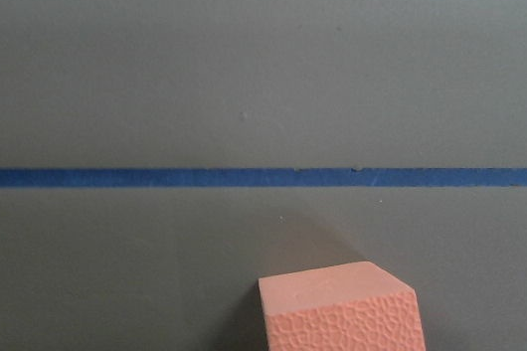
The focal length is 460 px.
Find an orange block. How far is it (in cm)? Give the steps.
Pixel: (353, 306)
Opposite edges: (263, 306), (417, 306)
Size in pixels = 417 − 263 = 154 px
Physical size ≈ 6.2 cm
Distance from the camera = focal length × physical size / size in pixels = 460 × 6.2 / 154 = 18.5 cm
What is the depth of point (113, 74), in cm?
24.3
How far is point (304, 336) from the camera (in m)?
0.178
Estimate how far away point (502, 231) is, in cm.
24.9
